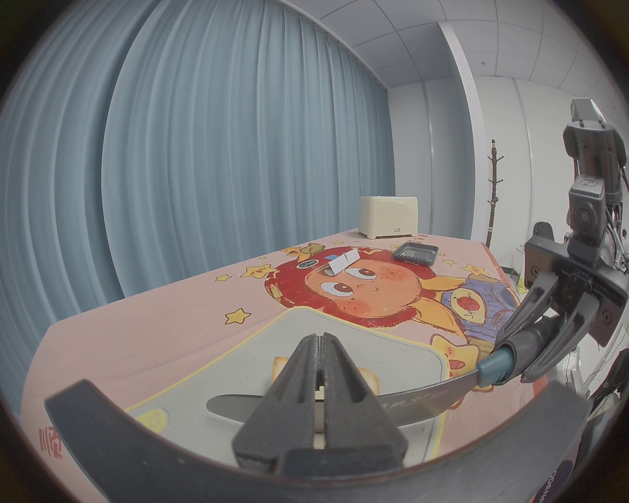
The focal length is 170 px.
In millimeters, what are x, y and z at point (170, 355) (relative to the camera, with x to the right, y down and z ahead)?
(-160, 117, 135)

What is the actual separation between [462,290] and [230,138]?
1.11 metres

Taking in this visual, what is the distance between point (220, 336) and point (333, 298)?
0.543 feet

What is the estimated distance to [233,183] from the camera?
838mm

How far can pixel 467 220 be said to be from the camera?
6.429 ft

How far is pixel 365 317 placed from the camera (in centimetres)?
20.6

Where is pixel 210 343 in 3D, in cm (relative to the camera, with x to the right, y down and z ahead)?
(-11.9, 10.7, 16.3)

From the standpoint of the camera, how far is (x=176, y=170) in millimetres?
631

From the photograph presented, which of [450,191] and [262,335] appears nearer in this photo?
[262,335]

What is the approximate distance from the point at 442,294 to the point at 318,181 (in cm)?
123.7

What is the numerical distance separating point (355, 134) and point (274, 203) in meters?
1.25

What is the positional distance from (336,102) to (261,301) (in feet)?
5.92

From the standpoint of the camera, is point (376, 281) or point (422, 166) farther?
point (422, 166)

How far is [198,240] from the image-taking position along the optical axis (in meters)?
0.74

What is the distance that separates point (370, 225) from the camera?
1.984 feet

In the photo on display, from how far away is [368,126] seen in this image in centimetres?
172.7

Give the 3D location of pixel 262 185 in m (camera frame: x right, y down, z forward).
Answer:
(-0.303, -0.388, 0.947)

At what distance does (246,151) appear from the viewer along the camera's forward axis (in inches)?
33.60

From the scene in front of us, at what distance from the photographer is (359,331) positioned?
0.18 metres

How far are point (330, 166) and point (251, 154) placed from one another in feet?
2.32

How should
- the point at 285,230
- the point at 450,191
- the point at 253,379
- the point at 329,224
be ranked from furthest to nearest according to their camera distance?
the point at 450,191
the point at 329,224
the point at 285,230
the point at 253,379

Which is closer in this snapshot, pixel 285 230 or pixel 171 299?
pixel 171 299

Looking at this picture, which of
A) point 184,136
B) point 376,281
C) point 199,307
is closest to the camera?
point 199,307
